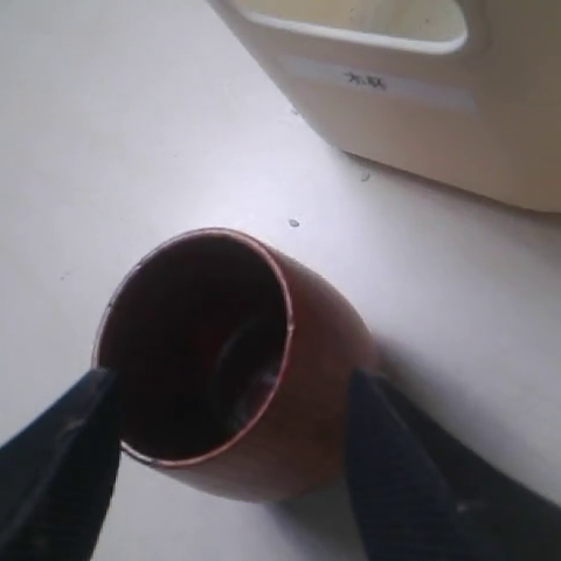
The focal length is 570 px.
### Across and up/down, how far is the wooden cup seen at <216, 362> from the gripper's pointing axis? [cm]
Move 0.6cm left and 3.9cm down.

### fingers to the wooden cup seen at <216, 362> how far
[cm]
Close to 9.1cm.

